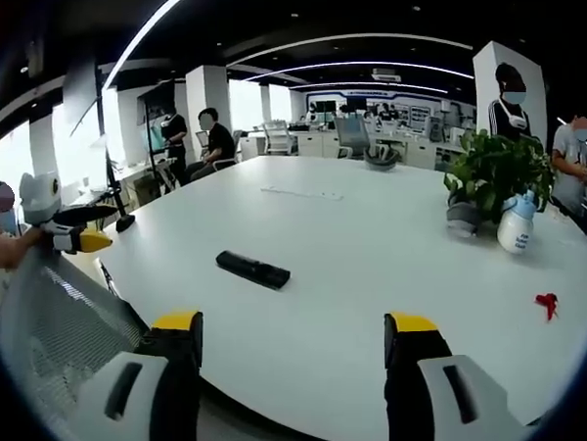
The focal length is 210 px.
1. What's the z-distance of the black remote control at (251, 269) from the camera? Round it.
1 foot
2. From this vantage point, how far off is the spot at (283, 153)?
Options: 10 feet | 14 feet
10 feet
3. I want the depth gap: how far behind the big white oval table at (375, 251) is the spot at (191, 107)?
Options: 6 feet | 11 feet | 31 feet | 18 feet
11 feet
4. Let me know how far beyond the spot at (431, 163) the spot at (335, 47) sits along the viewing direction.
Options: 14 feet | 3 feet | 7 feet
3 feet
